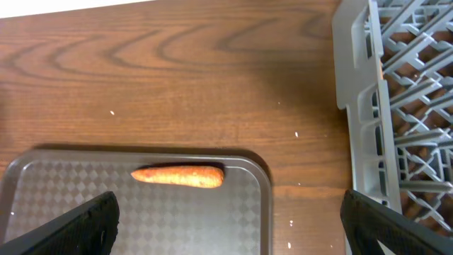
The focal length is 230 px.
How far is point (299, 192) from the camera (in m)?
0.315
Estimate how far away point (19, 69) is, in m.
0.415
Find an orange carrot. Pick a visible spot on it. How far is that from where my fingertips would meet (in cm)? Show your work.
Where the fingertips would meet: at (223, 210), depth ≈ 9.5 cm
Orange carrot: at (194, 176), depth ≈ 30.6 cm
Forward = object depth - fingertip depth = 30.6 - 9.5 = 21.1 cm
Right of the fingertips ≈ -4.0 cm
Down from the fingertips ≈ 3.2 cm
Total distance = √(forward² + right² + down²) = √(21.1² + (-4.0)² + 3.2²) = 21.7 cm
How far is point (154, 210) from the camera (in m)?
0.329
